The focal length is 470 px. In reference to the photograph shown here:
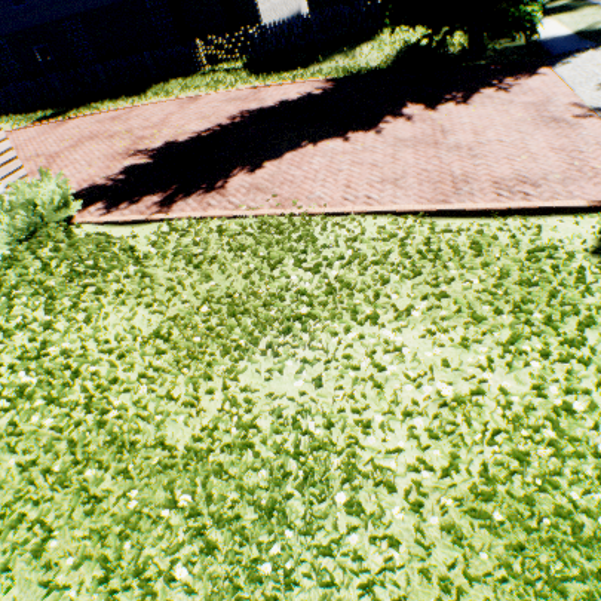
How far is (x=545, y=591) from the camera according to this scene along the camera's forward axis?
3.48 m

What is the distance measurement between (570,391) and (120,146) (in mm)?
12742

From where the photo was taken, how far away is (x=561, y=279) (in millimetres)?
6014

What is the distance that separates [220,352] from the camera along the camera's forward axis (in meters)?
5.70

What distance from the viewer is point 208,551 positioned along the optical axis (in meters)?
3.88

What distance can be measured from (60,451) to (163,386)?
1.12 meters

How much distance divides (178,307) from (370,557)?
3.84 metres

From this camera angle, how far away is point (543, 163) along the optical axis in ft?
28.6

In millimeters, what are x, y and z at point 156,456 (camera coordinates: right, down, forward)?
(-1354, 1435, 4643)

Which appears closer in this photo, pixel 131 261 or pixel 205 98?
pixel 131 261

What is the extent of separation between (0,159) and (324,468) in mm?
8548

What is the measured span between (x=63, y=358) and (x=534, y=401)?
516cm

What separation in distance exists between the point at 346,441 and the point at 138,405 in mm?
2189

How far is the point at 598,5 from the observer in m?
18.6

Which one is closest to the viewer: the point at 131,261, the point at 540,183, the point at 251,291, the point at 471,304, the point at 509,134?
the point at 471,304

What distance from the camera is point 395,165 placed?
9.45m

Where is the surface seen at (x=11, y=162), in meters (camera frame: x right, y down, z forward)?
(-5.67, -2.72, 9.02)

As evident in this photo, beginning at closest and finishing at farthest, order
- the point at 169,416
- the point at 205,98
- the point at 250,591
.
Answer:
the point at 250,591, the point at 169,416, the point at 205,98

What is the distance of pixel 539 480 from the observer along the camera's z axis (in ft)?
13.2

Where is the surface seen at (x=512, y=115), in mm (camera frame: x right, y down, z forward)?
(5074, -4461, 10955)

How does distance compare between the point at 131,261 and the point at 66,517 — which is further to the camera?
the point at 131,261

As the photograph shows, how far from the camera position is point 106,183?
10845mm

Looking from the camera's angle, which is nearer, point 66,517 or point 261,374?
point 66,517
